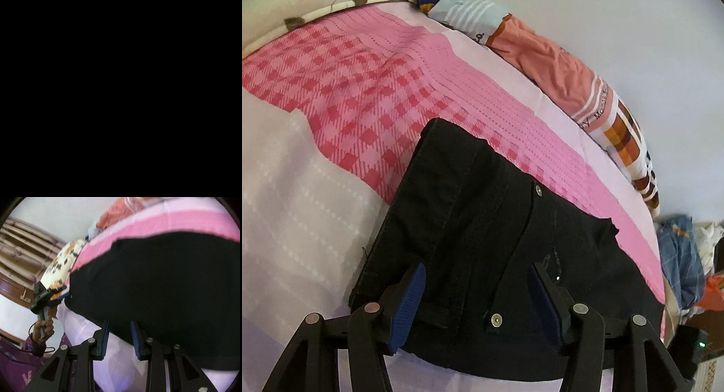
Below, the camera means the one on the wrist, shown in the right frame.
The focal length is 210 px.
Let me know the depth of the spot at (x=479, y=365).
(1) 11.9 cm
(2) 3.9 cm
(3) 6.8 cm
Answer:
1
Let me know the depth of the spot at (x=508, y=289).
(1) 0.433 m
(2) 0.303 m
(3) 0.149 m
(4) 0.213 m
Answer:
3
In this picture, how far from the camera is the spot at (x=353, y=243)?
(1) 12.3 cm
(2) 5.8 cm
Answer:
1
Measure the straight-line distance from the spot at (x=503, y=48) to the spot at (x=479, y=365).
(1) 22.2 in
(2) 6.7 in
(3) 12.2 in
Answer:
1
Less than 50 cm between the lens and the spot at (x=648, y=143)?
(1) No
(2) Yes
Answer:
1
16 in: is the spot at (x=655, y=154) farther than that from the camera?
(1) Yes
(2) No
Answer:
1
